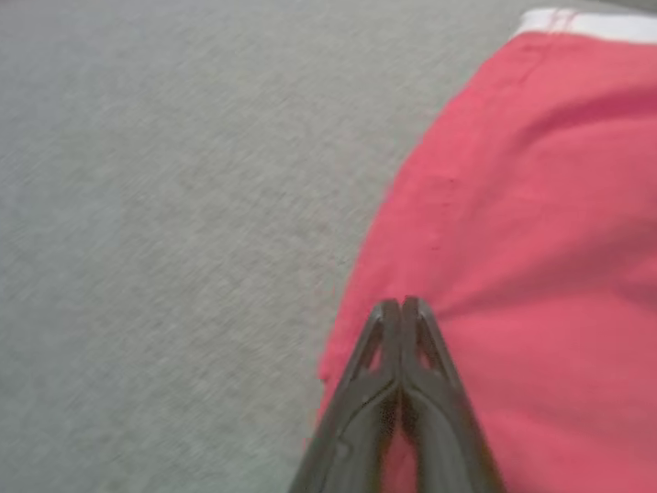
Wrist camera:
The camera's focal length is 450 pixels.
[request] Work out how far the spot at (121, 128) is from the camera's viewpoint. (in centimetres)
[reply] 21.7 centimeters.
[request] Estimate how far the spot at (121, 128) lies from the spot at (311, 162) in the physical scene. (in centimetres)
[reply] 9.7 centimeters.
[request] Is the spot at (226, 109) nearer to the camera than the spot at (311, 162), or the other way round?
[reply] The spot at (311, 162).
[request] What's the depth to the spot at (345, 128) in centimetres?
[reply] 18.4 centimeters.
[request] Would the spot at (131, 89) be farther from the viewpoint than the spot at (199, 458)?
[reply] Yes.
